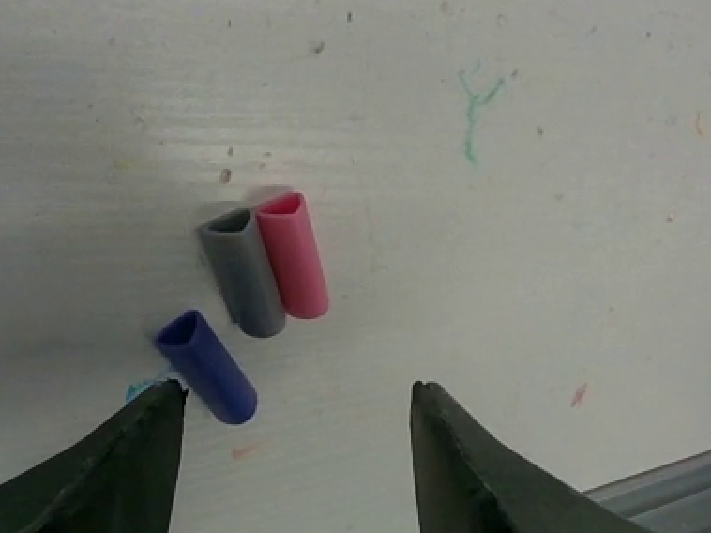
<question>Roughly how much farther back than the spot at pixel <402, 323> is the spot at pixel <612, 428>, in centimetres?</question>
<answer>7.4 centimeters</answer>
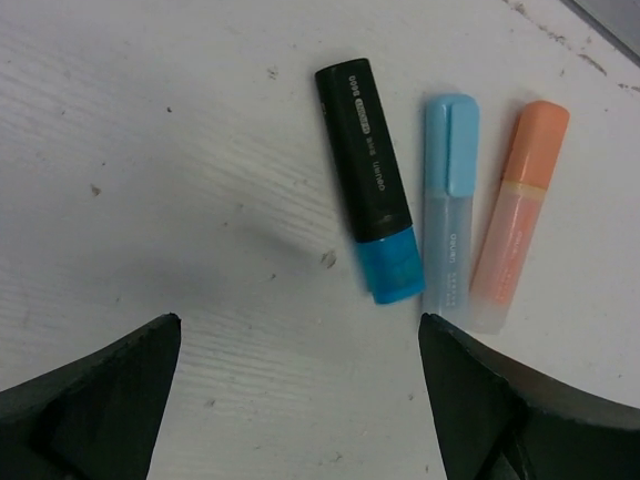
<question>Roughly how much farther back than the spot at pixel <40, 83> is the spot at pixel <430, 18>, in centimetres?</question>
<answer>4.2 centimeters</answer>
